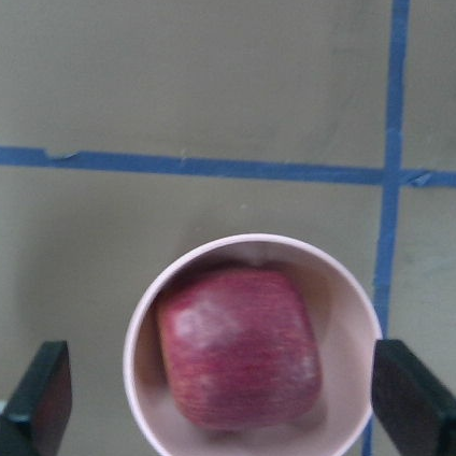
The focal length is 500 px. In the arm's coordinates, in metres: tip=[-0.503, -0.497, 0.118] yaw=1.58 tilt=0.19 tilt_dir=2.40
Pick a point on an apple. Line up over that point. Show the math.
Apple: at (237, 340)
Spot straight below the gripper: (194, 323)
Gap right in the image ≈ 0.017 m
Gap up in the image ≈ -0.007 m
Image right, in the arm's axes = (cos(yaw), sin(yaw)) = (cos(1.58), sin(1.58)) = (-0.009, 1.000)
Image up, in the arm's axes = (-sin(yaw), cos(yaw)) = (-1.000, -0.009)
Move = gap right × image right + gap up × image up = 0.017 × (-0.009, 1.000) + (-0.007) × (-1.000, -0.009) = (0.007, 0.017) m
Target = tip + move = (-0.503, -0.497) + (0.007, 0.017) = (-0.496, -0.480) m
Length of the move = √(0.007² + 0.017²) = 0.018 m
Lined up before moving (within 0.02 m)? 0.018 < 0.02, so yes
